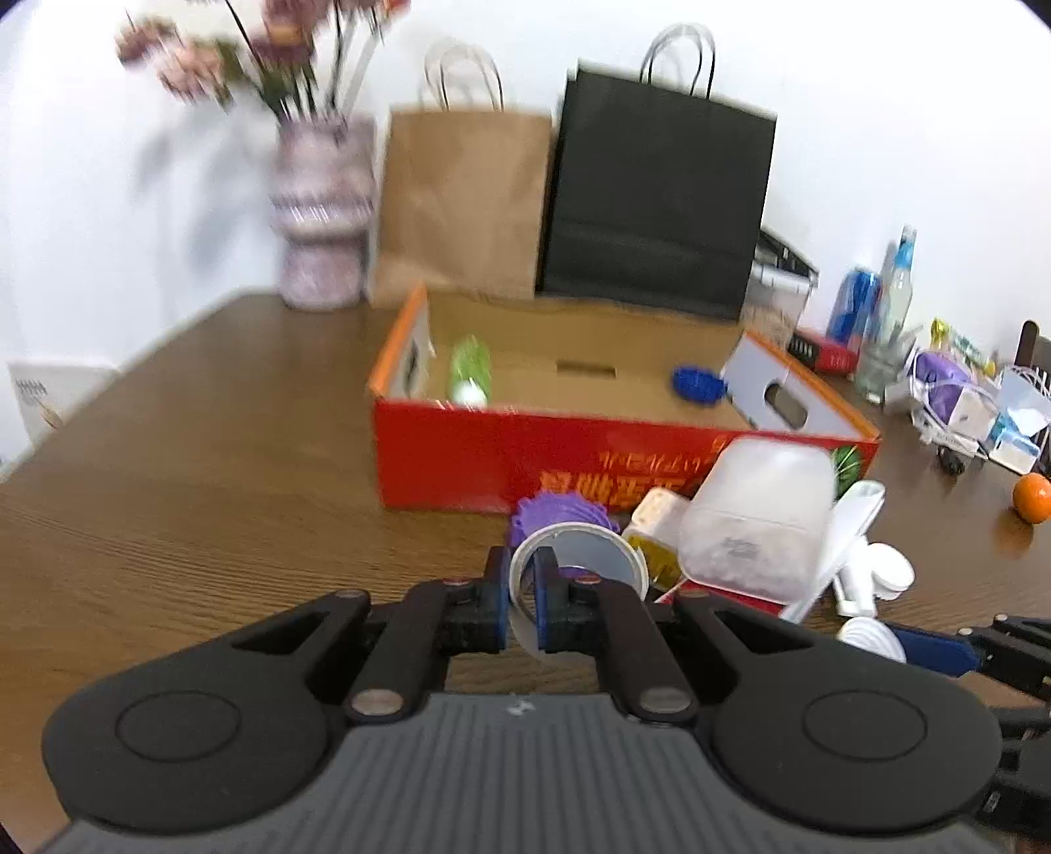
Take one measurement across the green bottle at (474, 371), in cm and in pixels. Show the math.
True size ≈ 3.4 cm
Opposite edges: (449, 370), (490, 373)
Size in pixels = √((490 − 449)² + (373 − 370)²) = 41 px
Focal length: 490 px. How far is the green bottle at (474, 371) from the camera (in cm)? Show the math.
Depth = focal length × true size / size in pixels = 490 × 3.4 / 41 = 40.6 cm
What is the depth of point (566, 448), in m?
0.25
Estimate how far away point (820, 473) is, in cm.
20.6
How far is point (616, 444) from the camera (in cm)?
25.1
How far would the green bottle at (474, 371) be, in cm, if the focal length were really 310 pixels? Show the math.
Depth = focal length × true size / size in pixels = 310 × 3.4 / 41 = 25.7 cm
